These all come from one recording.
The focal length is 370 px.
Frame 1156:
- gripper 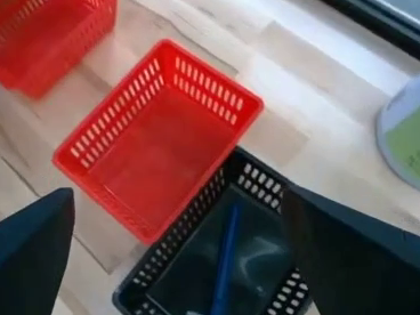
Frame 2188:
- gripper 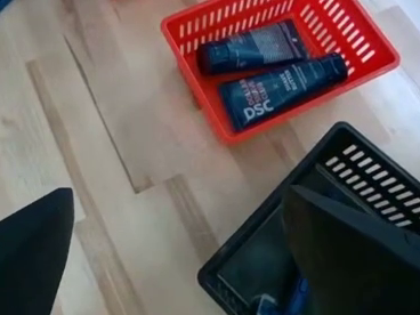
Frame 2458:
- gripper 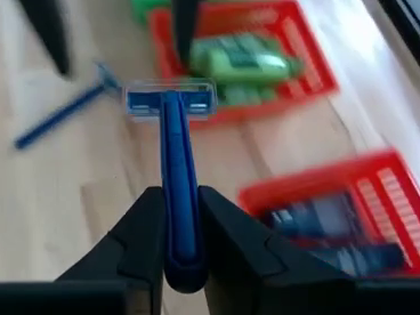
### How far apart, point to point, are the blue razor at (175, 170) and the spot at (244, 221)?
3.2 centimeters.

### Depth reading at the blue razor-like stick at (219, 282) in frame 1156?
31.2 centimeters.

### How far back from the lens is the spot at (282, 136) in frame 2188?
33.4 centimeters.

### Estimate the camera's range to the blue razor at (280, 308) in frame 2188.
28.7 centimeters.

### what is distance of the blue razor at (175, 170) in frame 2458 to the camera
10.7 centimeters.

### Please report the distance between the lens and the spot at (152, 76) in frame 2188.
33.2 centimeters.

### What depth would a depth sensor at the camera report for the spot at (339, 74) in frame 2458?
43.5 centimeters.

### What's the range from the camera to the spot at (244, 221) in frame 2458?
8.3 centimeters.

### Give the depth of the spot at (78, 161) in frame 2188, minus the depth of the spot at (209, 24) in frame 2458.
-6.9 centimeters.

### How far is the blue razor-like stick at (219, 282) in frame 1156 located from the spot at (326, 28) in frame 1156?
28.6 centimeters.

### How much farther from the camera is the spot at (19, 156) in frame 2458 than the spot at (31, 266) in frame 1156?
24.0 centimeters.

